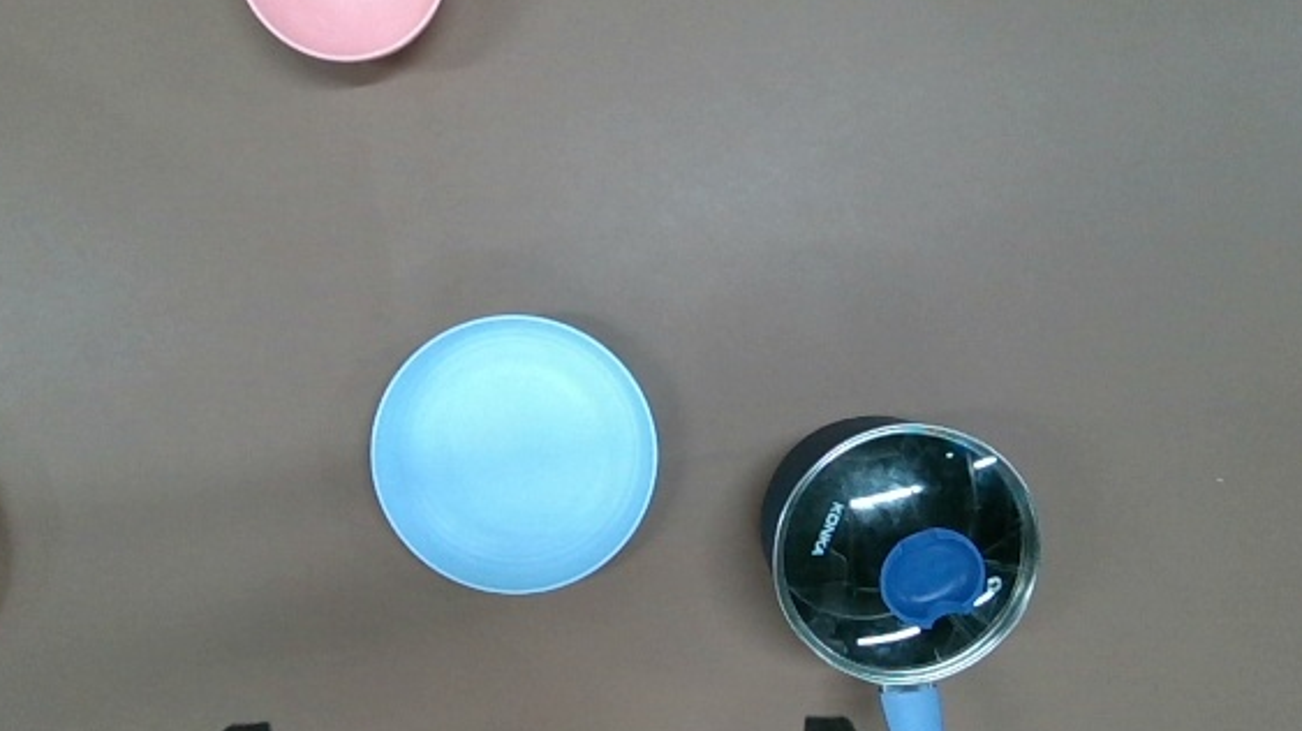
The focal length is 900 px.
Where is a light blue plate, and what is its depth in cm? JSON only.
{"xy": [514, 431], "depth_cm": 64.5}
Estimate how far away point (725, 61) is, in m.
0.62
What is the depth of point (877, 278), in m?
0.64
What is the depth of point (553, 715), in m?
0.68
